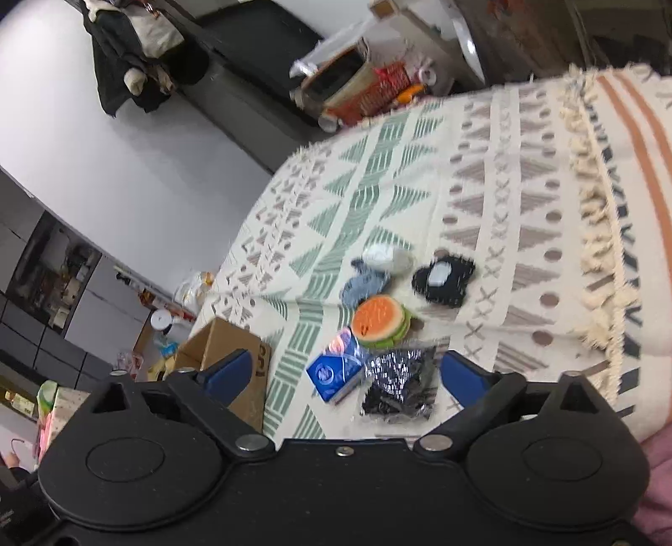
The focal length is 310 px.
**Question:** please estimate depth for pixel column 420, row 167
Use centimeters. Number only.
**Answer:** 40.7

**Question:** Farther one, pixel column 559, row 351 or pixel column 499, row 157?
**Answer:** pixel column 499, row 157

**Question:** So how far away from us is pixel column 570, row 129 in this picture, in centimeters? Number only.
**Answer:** 27.9

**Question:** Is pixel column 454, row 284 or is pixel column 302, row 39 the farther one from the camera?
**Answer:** pixel column 302, row 39

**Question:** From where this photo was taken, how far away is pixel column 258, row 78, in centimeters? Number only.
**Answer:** 72.0

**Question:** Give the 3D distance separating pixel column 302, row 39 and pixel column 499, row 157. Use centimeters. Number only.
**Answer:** 86.5

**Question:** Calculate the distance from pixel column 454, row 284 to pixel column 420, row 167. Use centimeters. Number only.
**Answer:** 20.3

